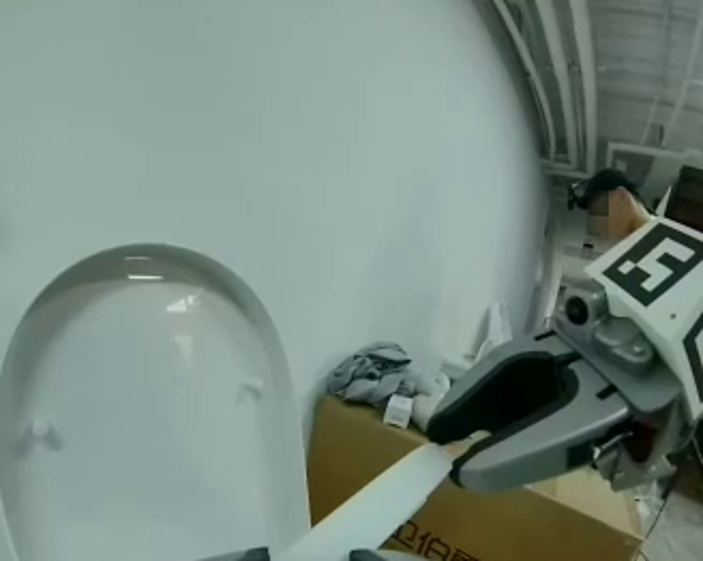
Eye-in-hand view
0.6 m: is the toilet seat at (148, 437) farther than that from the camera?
No
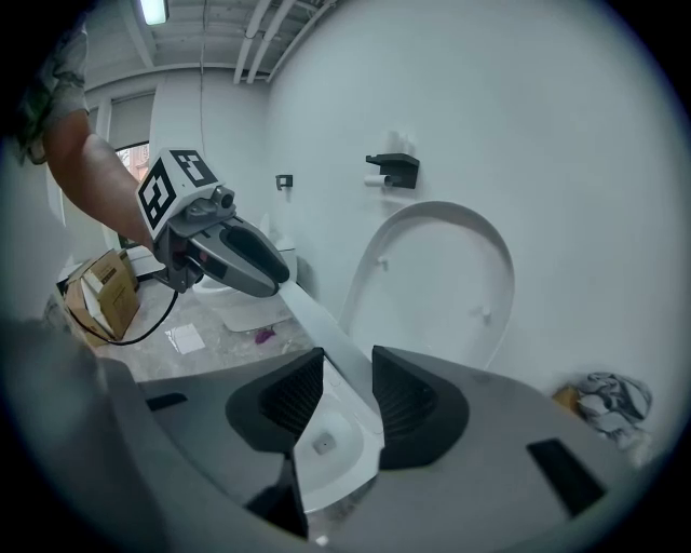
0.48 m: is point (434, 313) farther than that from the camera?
No
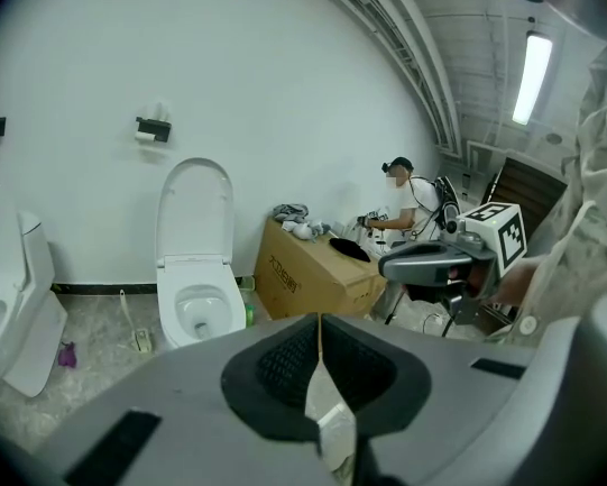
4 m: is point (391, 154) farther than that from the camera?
No
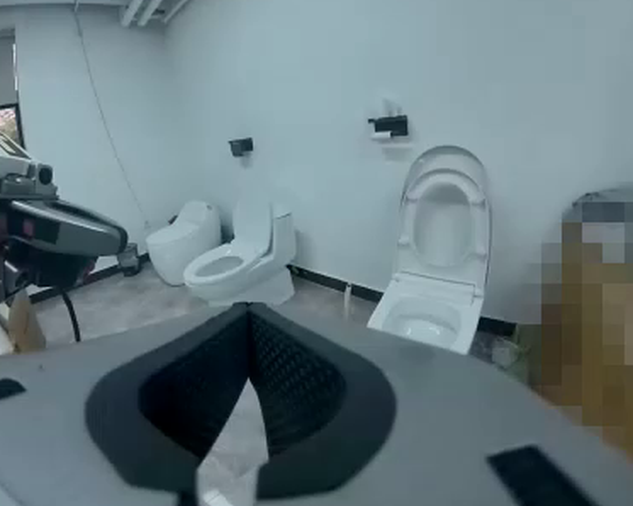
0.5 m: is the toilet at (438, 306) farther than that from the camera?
Yes
